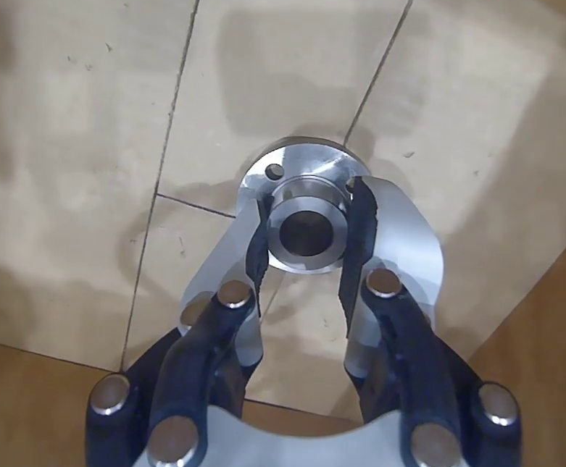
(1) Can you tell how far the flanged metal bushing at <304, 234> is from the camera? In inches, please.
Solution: 4.9 inches
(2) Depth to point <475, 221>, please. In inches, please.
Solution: 5.5 inches
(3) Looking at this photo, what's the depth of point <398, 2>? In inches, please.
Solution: 3.9 inches
